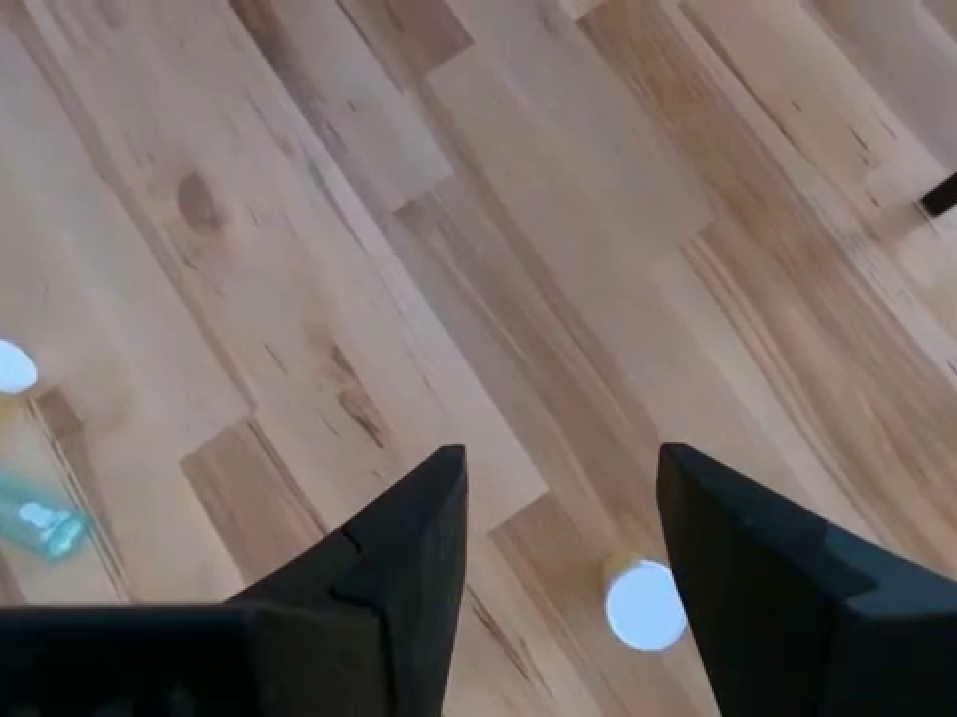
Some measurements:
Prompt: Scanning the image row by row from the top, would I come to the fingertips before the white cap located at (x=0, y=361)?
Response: no

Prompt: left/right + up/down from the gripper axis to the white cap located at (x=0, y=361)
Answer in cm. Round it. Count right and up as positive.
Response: [-24, -4]

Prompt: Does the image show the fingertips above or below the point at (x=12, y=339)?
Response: below

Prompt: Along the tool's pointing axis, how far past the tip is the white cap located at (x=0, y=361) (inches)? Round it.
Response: 7

